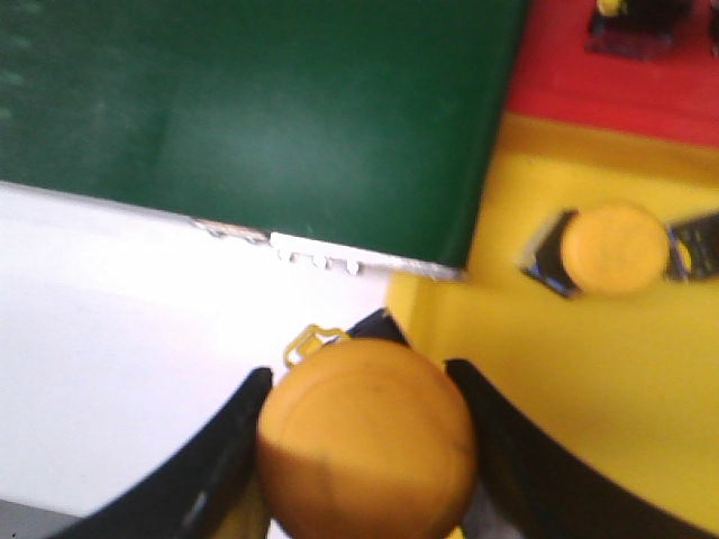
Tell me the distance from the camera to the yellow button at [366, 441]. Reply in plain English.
Depth: 0.08 m.

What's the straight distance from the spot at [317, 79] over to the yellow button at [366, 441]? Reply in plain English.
My estimate is 0.17 m.

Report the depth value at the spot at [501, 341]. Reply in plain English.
I'd estimate 0.28 m.

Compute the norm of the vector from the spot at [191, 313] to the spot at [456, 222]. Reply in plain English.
About 0.15 m apart.

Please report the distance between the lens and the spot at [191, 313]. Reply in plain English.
Roughly 0.29 m.

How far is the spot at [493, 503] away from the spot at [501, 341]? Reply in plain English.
Roughly 0.21 m.

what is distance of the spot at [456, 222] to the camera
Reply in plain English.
I'd estimate 0.22 m.

